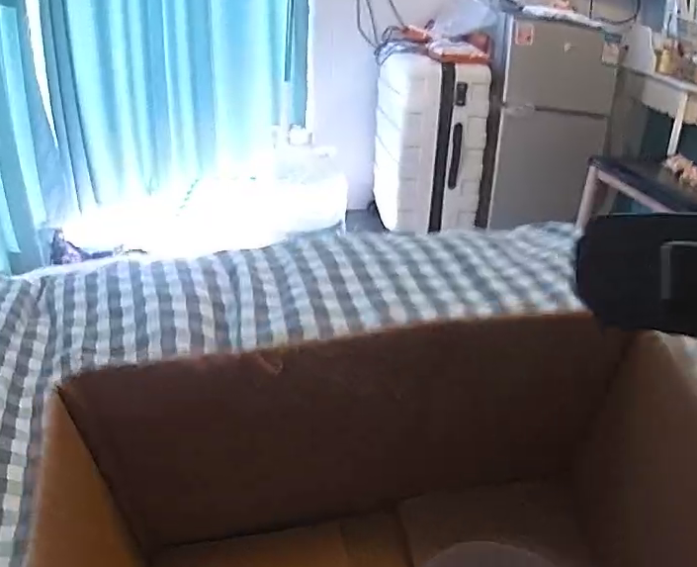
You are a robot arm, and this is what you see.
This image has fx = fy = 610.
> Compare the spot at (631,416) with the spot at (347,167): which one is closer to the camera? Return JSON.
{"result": "spot at (631,416)"}
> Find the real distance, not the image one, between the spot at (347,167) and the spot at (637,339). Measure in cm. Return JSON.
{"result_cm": 207.2}
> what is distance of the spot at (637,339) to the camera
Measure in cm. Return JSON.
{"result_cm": 21.6}
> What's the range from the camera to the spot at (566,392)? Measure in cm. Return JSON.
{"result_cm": 23.3}
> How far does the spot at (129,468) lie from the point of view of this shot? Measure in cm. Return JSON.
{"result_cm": 20.1}
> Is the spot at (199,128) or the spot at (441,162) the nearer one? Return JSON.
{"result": "spot at (441,162)"}
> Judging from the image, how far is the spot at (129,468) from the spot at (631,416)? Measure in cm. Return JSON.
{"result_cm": 19.4}
